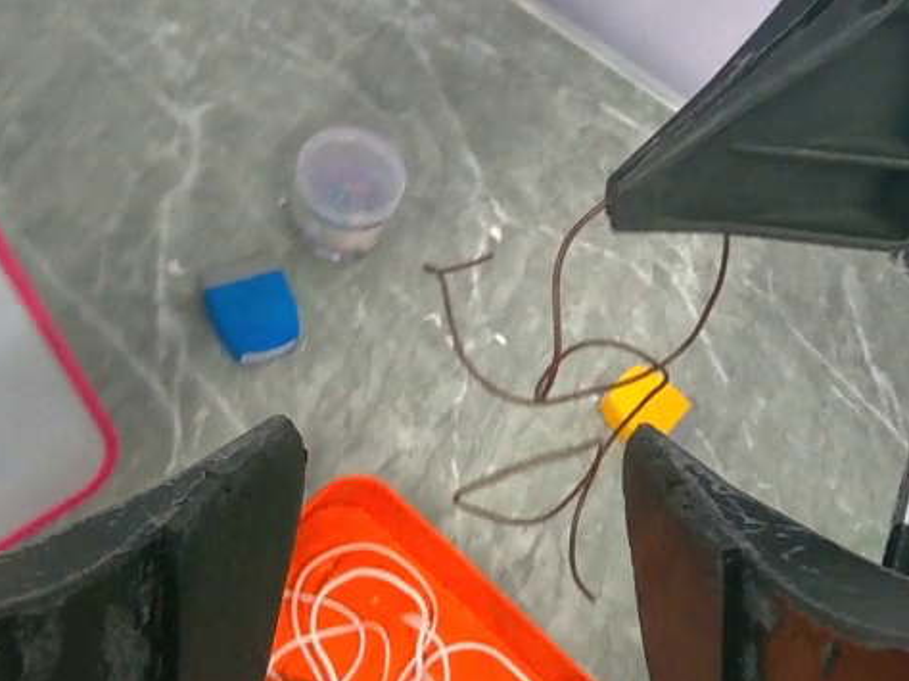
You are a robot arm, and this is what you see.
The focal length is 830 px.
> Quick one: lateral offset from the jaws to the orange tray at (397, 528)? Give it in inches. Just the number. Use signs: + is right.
-1.7
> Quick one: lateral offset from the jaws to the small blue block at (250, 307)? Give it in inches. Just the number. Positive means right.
-4.9
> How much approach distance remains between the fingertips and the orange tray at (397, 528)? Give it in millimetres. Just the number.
103
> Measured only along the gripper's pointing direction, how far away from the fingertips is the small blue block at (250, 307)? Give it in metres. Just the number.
0.205
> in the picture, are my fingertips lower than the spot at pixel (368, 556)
no
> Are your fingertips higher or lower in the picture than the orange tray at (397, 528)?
higher
